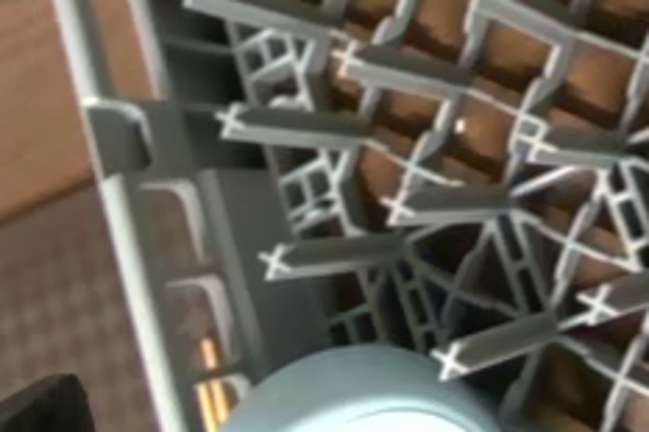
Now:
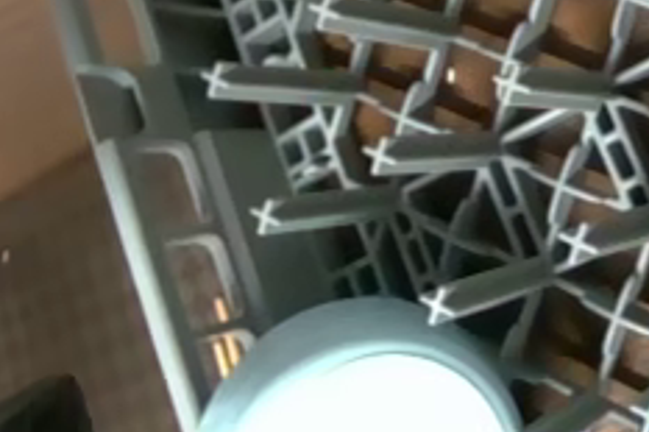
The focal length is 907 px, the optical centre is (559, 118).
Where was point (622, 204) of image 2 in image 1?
[631, 264]
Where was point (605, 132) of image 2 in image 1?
[617, 191]
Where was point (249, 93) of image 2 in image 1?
[262, 135]
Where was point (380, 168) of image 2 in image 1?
[397, 219]
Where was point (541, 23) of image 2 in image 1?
[556, 79]
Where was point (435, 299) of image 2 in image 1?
[448, 354]
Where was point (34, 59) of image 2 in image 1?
[28, 86]
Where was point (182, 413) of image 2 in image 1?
out of view
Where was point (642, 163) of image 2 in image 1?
out of view
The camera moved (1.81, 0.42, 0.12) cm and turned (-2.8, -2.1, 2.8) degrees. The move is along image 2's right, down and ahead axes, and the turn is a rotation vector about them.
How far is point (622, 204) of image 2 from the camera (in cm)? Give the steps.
Same point in image 1: (631, 264)
Lens distortion: small
With the camera's turn undone = (631, 264) rotated by (2.8, 2.1, -2.8) degrees = (670, 215)
Parallax in x = 670 - 622 = 48 px
Pixels from centre = 670 - 559 = 111 px
Depth = (focal length * move right - pixels from centre * move ahead) / parallax = (907 * 1.81 - 111 * 0.12) / 48 = (1641.67 - 13.32) / 48 = 1628.35 / 48 = 33.9 cm
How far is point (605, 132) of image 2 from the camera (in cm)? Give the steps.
Same point in image 1: (617, 191)
Lens distortion: small
With the camera's turn undone = (617, 191) rotated by (2.8, 2.1, -2.8) degrees = (653, 143)
Parallax in x = 653 - 605 = 48 px
Pixels from centre = 653 - 559 = 94 px
Depth = (focal length * move right - pixels from centre * move ahead) / parallax = (907 * 1.81 - 94 * 0.12) / 48 = (1641.67 - 11.28) / 48 = 1630.39 / 48 = 34.0 cm
